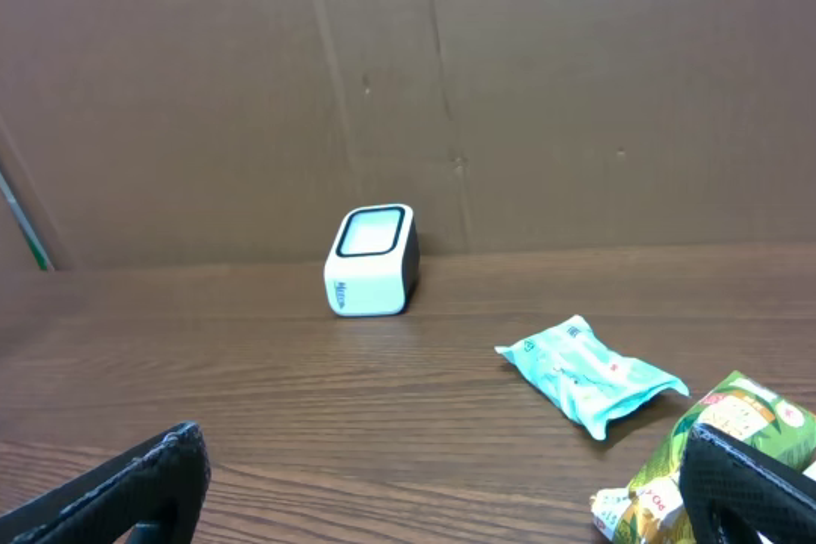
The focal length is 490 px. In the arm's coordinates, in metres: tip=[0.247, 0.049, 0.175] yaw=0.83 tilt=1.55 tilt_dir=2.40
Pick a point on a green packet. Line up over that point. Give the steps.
Green packet: at (638, 511)
Going straight down, the gripper lands: below the image
Error right in the image ≈ 0.073 m
Error up in the image ≈ 0.091 m
Image right, in the arm's axes = (cos(yaw), sin(yaw)) = (cos(0.83), sin(0.83)) = (0.675, 0.738)
Image up, in the arm's axes = (-sin(yaw), cos(yaw)) = (-0.738, 0.675)
Move = error right · image right + error up · image up = 0.073 · (0.675, 0.738) + 0.091 · (-0.738, 0.675) = (-0.018, 0.115) m
Target = tip + move = (0.247, 0.049) + (-0.018, 0.115) = (0.229, 0.164) m
Distance to move = √((-0.018)² + 0.115²) = 0.116 m
Lined up already (within 0.02 m)? 0.116 ≥ 0.02, so no
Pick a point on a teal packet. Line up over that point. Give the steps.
Teal packet: at (599, 384)
Going straight down, the gripper lands: below the image
Error right in the image ≈ 0.088 m
Error up in the image ≈ 0.211 m
Image right, in the arm's axes = (cos(yaw), sin(yaw)) = (cos(0.83), sin(0.83)) = (0.675, 0.738)
Image up, in the arm's axes = (-sin(yaw), cos(yaw)) = (-0.738, 0.675)
Move = error right · image right + error up · image up = 0.088 · (0.675, 0.738) + 0.211 · (-0.738, 0.675) = (-0.096, 0.207) m
Target = tip + move = (0.247, 0.049) + (-0.096, 0.207) = (0.151, 0.256) m
Distance to move = √((-0.096)² + 0.207²) = 0.228 m
Lined up already (within 0.02 m)? 0.228 ≥ 0.02, so no
